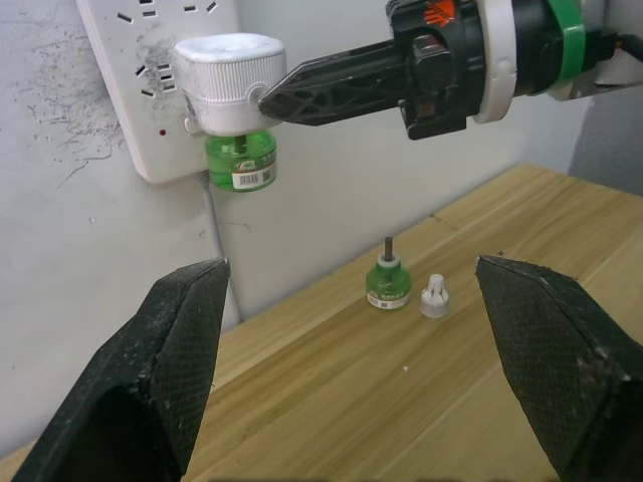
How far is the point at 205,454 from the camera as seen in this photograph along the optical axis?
0.931 ft

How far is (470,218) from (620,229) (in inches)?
6.52

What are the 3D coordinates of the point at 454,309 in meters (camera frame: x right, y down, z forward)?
(0.129, 0.070, 0.374)

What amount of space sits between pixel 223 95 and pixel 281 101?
0.029 meters

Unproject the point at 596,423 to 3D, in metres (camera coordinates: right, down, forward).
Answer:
(0.044, 0.030, 0.062)

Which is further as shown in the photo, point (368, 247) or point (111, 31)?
point (368, 247)

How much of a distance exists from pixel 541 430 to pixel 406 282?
1.035ft

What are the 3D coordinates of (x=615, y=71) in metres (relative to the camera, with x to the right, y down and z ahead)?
(0.128, -0.070, 0.169)

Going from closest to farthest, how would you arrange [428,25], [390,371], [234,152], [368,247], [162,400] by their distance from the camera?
[162,400] → [428,25] → [234,152] → [390,371] → [368,247]

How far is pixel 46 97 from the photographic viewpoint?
0.762 ft

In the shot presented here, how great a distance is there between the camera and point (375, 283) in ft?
1.266

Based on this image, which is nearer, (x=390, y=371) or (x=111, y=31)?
(x=111, y=31)

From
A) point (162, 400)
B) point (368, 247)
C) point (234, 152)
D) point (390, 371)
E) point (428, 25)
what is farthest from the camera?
point (368, 247)

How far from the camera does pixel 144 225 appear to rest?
302mm

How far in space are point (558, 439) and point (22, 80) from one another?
0.935ft

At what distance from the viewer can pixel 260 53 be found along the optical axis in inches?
7.30

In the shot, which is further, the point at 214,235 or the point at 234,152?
the point at 214,235

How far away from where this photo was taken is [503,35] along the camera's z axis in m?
0.157

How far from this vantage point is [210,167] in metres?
0.240

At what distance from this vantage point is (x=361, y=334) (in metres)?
0.361

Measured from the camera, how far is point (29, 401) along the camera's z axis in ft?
1.001

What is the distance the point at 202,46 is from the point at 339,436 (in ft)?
0.869

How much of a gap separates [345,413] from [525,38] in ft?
0.864
